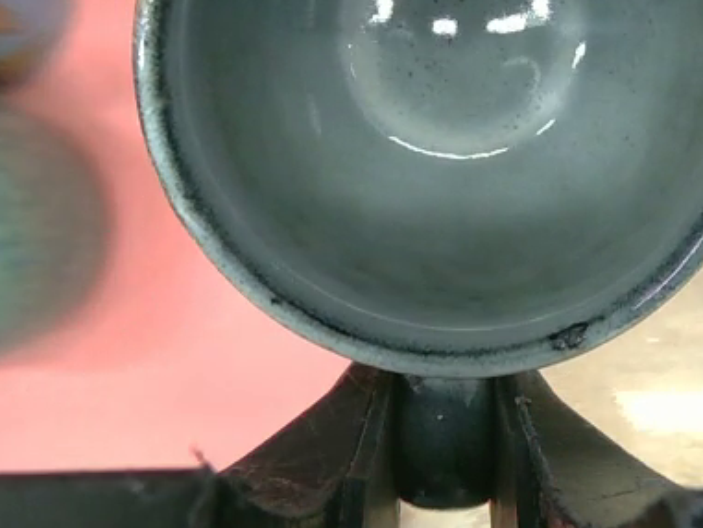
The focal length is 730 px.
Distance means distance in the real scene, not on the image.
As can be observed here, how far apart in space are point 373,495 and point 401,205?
5.2 cm

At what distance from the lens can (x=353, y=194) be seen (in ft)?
0.393

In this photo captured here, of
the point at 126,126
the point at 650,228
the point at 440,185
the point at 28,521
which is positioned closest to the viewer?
the point at 28,521

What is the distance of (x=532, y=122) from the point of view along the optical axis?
0.391 feet

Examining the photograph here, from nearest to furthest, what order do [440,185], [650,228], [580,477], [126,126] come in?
[580,477] → [650,228] → [440,185] → [126,126]

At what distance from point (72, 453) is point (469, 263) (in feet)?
0.864

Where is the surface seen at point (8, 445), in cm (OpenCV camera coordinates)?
(-14.6, 7.8, 33.2)

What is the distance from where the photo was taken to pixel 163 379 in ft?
1.028

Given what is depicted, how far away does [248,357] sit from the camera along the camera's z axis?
30.4cm

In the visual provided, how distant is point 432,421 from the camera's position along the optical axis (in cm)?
11.6

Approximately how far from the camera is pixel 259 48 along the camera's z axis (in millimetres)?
110

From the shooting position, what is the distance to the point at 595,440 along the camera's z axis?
87mm

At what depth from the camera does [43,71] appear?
0.313 m

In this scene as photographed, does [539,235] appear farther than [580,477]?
Yes

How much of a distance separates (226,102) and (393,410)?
0.168ft

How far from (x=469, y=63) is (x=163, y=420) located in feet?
0.785

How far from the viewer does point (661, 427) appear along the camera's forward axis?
0.269m

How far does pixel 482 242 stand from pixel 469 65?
0.097ft

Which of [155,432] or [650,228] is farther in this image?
[155,432]

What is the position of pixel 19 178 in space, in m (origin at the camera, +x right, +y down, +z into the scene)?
(-0.110, -0.029, 0.259)

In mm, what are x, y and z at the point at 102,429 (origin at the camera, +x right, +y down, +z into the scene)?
(-104, 70, 321)

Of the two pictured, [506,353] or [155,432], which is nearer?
[506,353]

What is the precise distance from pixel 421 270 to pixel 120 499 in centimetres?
8.3
